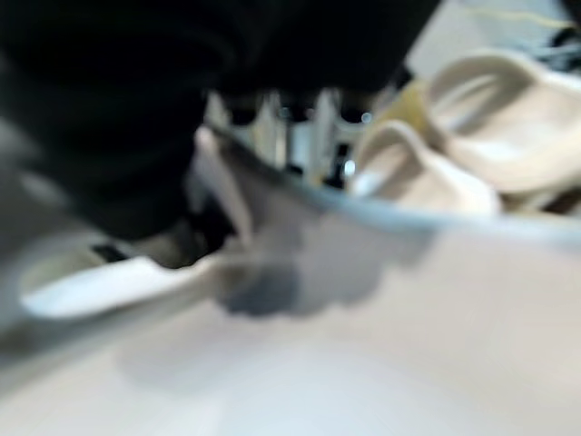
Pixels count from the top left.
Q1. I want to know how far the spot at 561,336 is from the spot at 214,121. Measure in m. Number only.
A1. 0.159

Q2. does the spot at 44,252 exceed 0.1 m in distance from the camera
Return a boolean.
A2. true

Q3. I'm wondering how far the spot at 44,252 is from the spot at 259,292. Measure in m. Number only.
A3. 0.133

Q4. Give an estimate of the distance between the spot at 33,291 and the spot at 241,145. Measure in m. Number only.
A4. 0.134

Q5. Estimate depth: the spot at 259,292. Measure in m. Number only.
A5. 0.115

